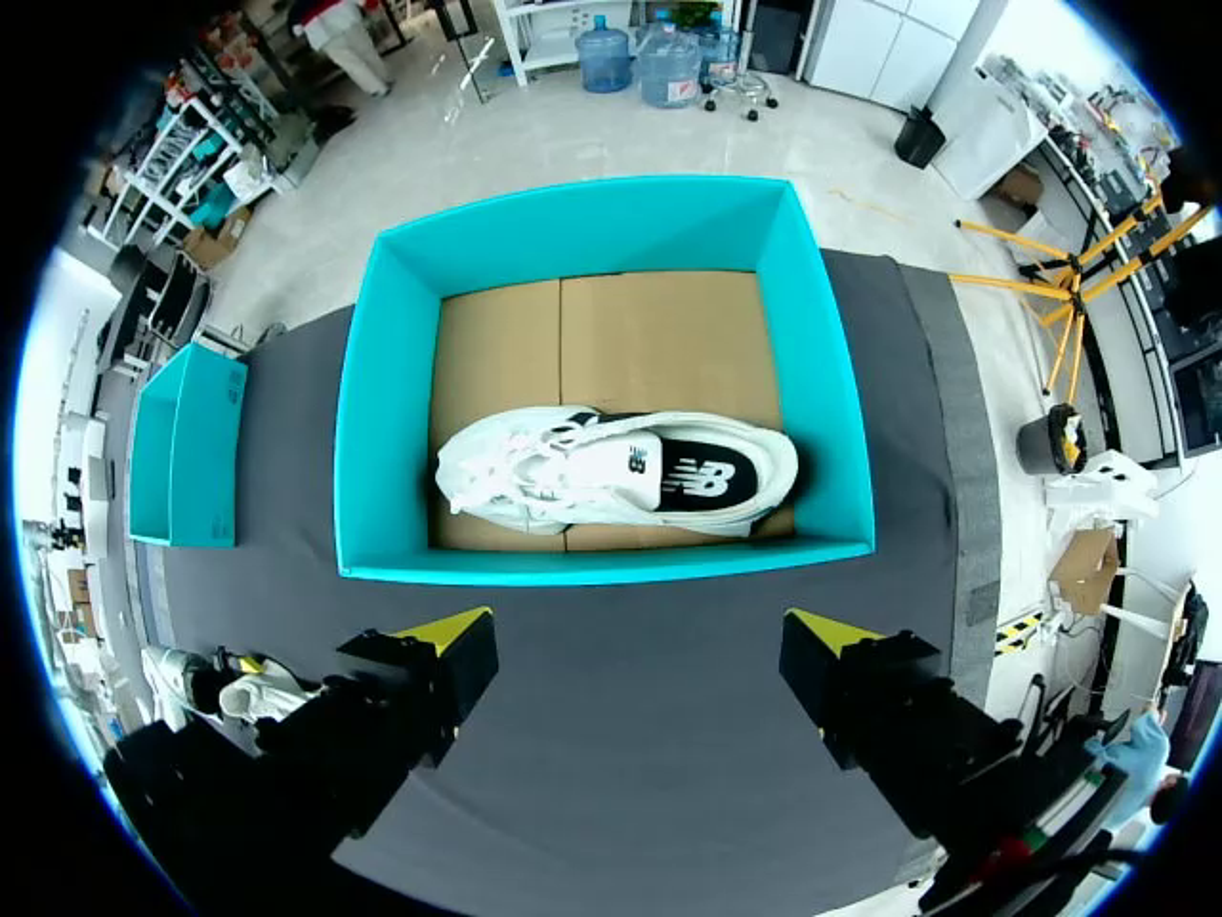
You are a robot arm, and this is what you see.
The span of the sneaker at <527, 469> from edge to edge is 72 mm.
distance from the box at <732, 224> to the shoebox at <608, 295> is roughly 146 mm
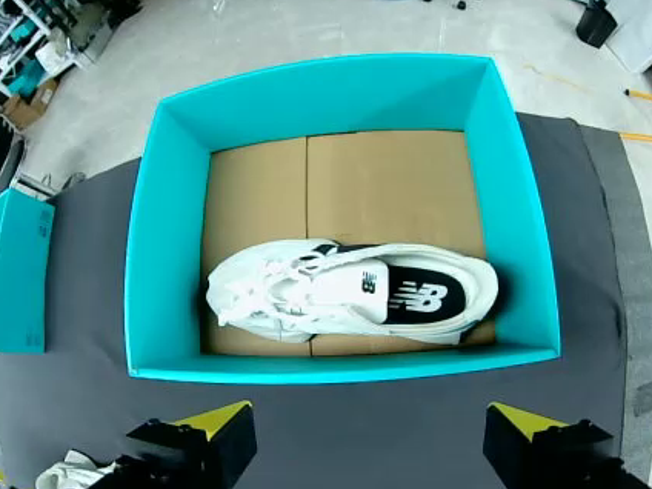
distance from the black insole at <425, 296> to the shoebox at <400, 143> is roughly 207 mm
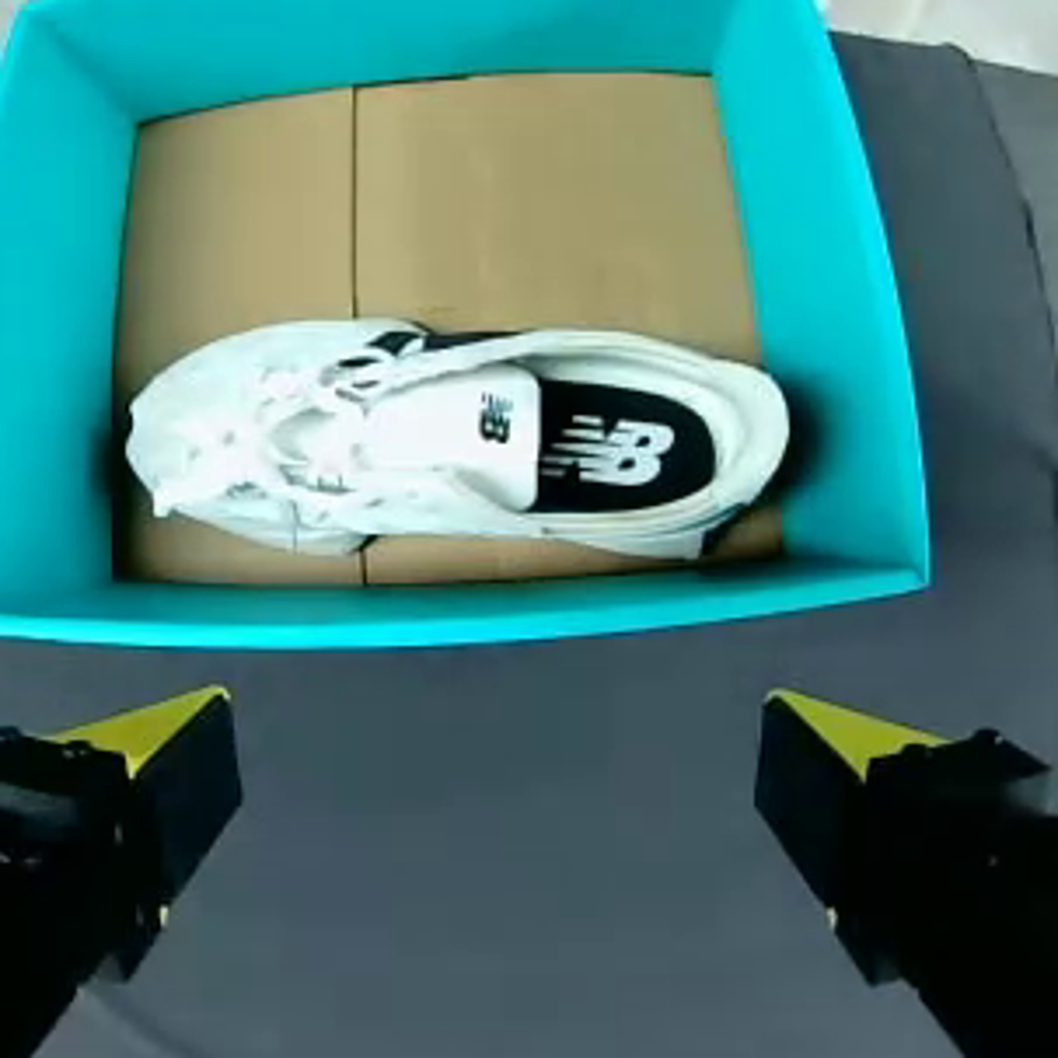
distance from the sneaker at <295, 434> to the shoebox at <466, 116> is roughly 215 mm
